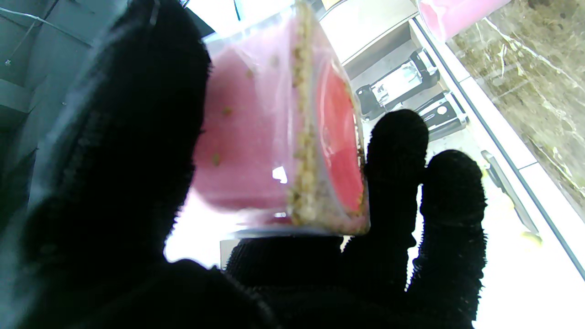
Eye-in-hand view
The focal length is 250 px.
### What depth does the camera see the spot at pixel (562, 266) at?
40.7 centimetres

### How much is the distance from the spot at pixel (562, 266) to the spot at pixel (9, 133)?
279.5 centimetres

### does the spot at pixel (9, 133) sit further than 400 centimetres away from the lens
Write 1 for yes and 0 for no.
0

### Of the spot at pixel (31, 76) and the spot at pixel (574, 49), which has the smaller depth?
the spot at pixel (574, 49)

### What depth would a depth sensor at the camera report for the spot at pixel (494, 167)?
51.3 centimetres

